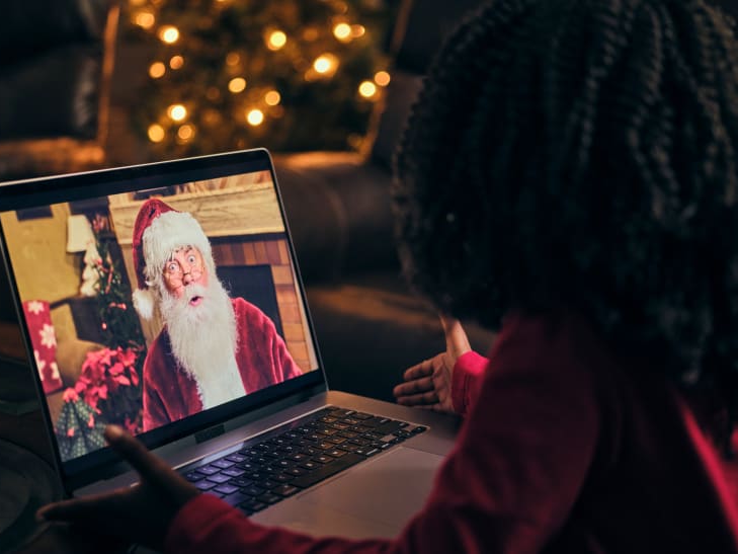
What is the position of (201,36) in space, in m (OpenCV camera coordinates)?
(-0.60, -0.86, 3.01)

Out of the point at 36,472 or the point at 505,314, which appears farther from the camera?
the point at 36,472

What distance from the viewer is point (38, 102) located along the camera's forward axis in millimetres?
2409

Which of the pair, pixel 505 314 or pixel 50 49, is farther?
pixel 50 49

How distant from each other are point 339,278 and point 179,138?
1565 mm

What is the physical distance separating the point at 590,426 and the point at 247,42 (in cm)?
276

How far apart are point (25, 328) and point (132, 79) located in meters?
3.34

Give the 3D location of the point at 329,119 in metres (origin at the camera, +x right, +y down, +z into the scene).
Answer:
(-0.14, -0.58, 3.06)

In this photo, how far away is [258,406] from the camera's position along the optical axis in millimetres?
816

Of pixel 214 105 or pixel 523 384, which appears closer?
pixel 523 384

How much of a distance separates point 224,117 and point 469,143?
263 cm

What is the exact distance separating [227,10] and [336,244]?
1.62m

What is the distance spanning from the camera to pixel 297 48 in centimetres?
299

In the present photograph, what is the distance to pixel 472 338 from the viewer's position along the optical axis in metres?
1.19

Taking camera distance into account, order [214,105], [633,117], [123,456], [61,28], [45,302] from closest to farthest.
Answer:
[633,117]
[123,456]
[45,302]
[61,28]
[214,105]

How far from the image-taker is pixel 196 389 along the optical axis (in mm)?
760

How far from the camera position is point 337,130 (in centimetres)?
311

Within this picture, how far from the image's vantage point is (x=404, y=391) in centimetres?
87

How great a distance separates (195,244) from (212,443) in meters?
0.19

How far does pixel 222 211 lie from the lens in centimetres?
83

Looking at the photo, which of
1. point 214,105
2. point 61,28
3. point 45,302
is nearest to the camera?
point 45,302

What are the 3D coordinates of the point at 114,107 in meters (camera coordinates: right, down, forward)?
(-1.13, -0.75, 3.74)

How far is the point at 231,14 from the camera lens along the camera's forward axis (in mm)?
2971
